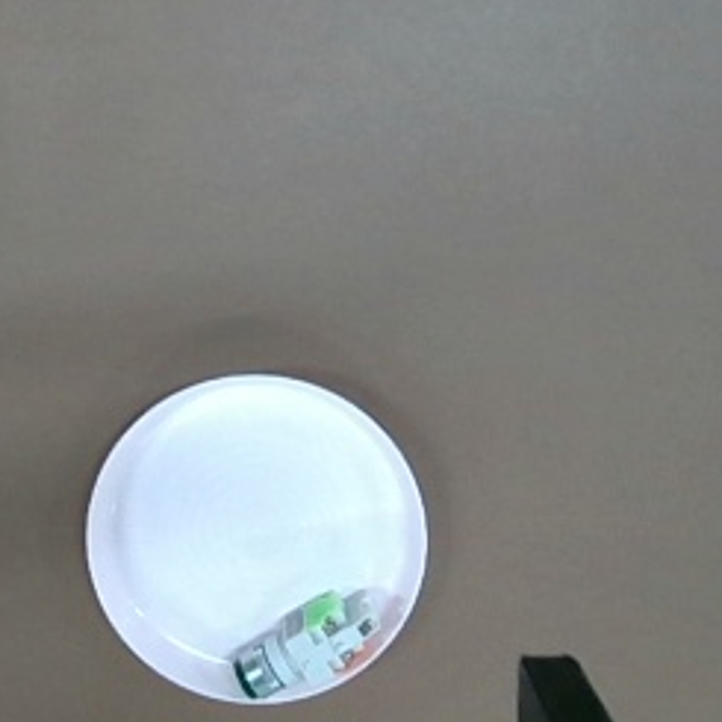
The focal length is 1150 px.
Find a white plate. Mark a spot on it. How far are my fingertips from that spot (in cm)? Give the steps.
Where the fingertips would meet: pixel (182, 681), depth ≈ 16.4 cm
White plate: pixel (254, 496), depth ≈ 62.6 cm
Ahead = object depth − fingertip depth = 62.6 − 16.4 = 46.2 cm
Right of the fingertips ≈ 0.9 cm
Down from the fingertips ≈ 6.6 cm
Total distance = √(ahead² + right² + down²) = √(46.2² + 0.9² + 6.6²) = 46.7 cm
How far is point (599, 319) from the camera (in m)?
0.614
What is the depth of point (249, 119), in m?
0.609
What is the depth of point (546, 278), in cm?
61.3
